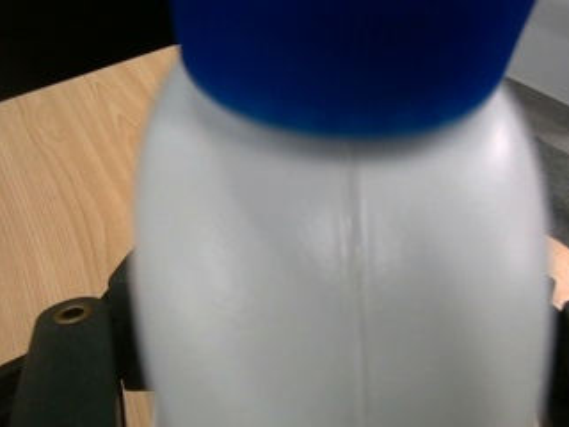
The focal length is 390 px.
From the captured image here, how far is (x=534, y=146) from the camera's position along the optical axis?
4.161 feet

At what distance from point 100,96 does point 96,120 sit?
44 mm

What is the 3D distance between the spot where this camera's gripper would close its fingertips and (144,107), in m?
0.34

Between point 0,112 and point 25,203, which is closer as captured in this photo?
point 25,203

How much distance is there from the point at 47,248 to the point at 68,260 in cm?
2.3

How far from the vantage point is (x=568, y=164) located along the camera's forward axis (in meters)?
1.22

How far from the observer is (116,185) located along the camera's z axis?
0.33 m

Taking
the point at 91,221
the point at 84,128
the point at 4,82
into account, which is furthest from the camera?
the point at 4,82

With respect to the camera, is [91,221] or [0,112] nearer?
[91,221]

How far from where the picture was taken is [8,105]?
0.40 m

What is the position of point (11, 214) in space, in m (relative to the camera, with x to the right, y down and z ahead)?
(-0.221, 0.001, 0.305)

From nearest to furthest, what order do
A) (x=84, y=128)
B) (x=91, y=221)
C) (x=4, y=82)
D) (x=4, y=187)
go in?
(x=91, y=221), (x=4, y=187), (x=84, y=128), (x=4, y=82)

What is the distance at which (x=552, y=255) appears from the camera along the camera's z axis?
0.28m

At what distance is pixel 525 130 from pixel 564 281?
4.171 ft

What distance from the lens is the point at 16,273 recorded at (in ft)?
0.88

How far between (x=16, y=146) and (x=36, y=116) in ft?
0.15

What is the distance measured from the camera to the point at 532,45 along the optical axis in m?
1.27

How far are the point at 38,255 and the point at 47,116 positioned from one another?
18.3 cm

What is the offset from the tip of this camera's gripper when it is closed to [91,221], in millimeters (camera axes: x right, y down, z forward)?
(-158, 0, 186)

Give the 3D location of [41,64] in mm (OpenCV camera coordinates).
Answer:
(-572, -350, 890)

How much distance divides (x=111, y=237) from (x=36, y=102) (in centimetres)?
22.8

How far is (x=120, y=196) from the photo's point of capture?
0.32 metres

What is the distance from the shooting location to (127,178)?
1.083 ft

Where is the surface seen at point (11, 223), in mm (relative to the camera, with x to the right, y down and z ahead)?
(-217, 8, 299)

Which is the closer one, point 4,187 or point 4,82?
point 4,187
